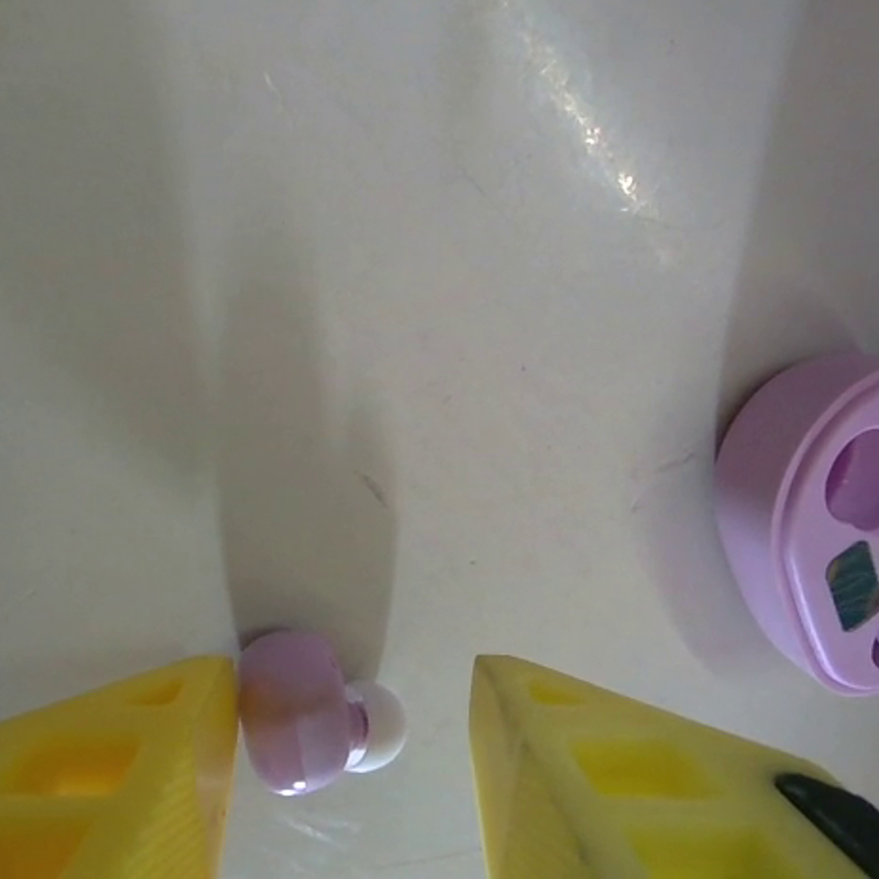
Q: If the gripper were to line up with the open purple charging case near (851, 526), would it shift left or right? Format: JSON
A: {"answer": "right"}
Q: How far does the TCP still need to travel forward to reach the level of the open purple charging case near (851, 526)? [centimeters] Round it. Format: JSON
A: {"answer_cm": 2}
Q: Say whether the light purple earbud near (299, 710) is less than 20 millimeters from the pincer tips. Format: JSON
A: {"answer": true}
